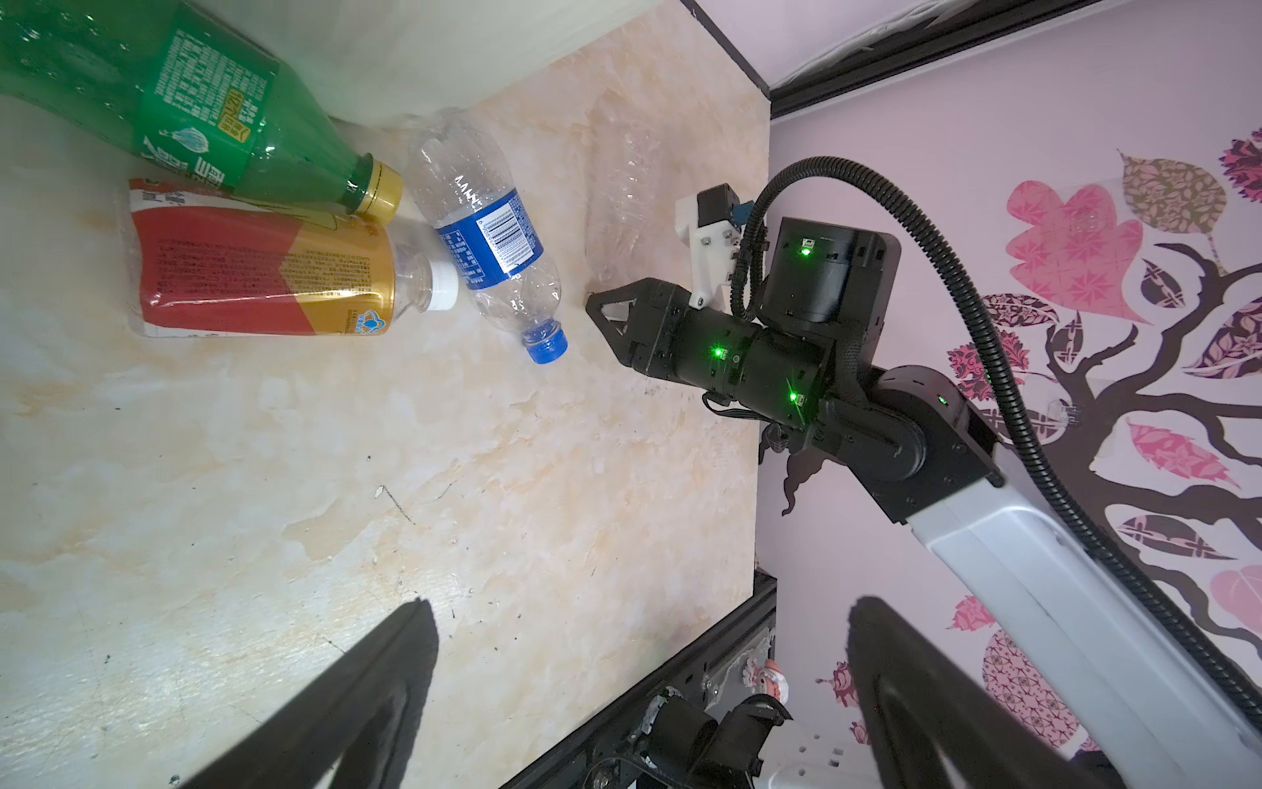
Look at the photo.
Question: The red-labelled bottle at [260, 273] width in cm? Reply in plain English.
Answer: About 5.5 cm.

Question: Give me the depth of the red-labelled bottle at [260, 273]. Report lengths in cm. Reply in plain English.
Answer: It's 18.6 cm away.

Question: Which object has the greater depth, the green bottle at [198, 116] or the blue-labelled bottle at [491, 239]? Reply in plain English.
Answer: The blue-labelled bottle, it's more distant.

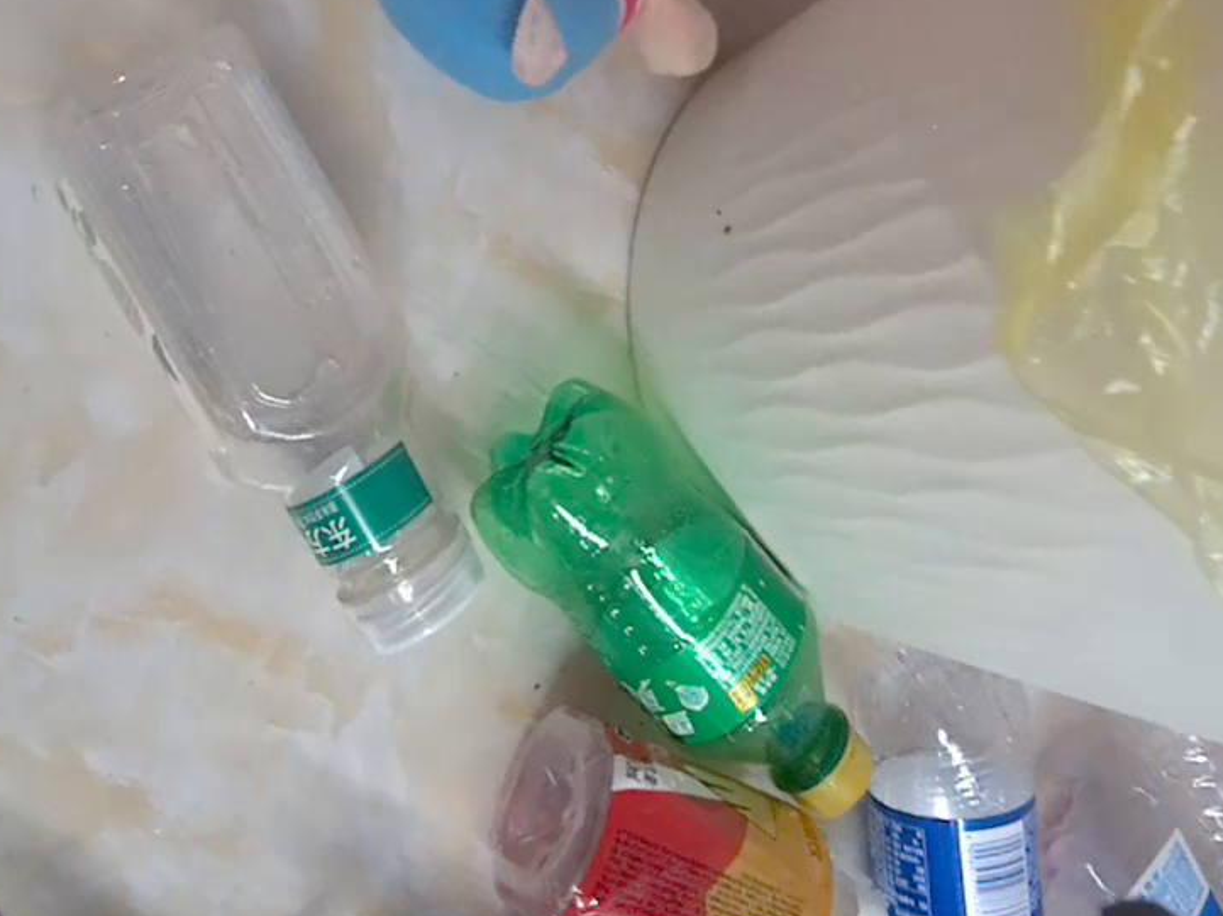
Question: The green bottle at [664, 579] width in cm? Reply in plain English.
Answer: About 5.9 cm.

Question: Give me the depth of the cream ribbed bin. Report lengths in cm. Reply in plain English.
Answer: It's 29.7 cm away.

